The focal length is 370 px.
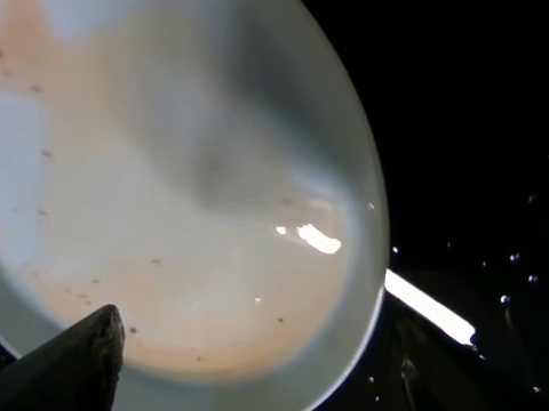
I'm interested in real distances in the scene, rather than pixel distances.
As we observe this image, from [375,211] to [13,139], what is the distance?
14.1 cm

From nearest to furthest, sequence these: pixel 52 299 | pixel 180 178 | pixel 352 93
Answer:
pixel 352 93, pixel 180 178, pixel 52 299

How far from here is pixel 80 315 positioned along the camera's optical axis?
0.548 ft

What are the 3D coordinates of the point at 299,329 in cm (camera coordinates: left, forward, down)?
(-0.9, 13.2, 4.4)

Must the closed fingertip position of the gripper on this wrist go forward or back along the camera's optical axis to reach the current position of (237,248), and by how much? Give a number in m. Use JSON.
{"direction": "forward", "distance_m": 0.033}

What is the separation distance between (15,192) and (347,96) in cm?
14.3

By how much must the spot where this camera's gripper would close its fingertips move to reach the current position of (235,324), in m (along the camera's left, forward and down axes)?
(0.009, 0.045, 0.011)

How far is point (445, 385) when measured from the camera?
0.233 feet

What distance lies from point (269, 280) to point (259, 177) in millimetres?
37

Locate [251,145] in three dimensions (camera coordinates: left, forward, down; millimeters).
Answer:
(7, 112, -18)

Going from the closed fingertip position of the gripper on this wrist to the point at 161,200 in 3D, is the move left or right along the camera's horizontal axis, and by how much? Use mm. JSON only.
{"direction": "left", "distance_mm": 34}

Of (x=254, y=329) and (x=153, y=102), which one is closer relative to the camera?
(x=153, y=102)

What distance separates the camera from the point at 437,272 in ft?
0.366

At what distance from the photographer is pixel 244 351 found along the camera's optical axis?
144 millimetres

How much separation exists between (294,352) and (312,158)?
0.240 ft

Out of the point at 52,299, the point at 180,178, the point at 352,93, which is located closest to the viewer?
the point at 352,93

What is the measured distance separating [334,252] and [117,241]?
85mm

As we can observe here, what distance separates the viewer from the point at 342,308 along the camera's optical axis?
123 millimetres

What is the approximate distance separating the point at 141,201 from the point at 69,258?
5.3 cm

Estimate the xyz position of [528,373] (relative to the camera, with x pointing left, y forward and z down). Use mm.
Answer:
(-75, 114, 50)

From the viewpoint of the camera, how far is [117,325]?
0.299ft

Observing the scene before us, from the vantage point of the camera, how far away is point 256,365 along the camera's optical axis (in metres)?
0.145

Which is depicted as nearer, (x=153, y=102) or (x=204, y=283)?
(x=153, y=102)

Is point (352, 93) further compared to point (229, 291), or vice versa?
point (229, 291)

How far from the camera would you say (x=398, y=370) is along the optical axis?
9.2cm

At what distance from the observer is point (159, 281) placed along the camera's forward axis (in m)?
0.144

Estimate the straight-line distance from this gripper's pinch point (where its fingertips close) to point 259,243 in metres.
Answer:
0.036
